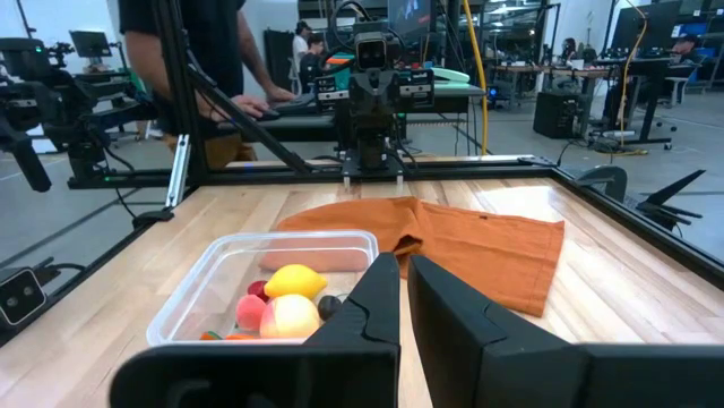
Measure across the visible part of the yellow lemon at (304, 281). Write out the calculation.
Real size ~ 5.8 cm
Edge pixels: (268, 280), (326, 282)
Size in pixels = sqrt((326 - 268)**2 + (282 - 280)**2) = 58 px
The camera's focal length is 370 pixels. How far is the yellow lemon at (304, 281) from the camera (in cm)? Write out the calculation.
Depth = focal length * real size / size in pixels = 370 * 5.8 / 58 = 37.0 cm
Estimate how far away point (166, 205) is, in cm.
64.7
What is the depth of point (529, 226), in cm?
53.4
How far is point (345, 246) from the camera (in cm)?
38.7
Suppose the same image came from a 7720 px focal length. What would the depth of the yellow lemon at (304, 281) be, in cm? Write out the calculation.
Depth = focal length * real size / size in pixels = 7720 * 5.8 / 58 = 772.0 cm
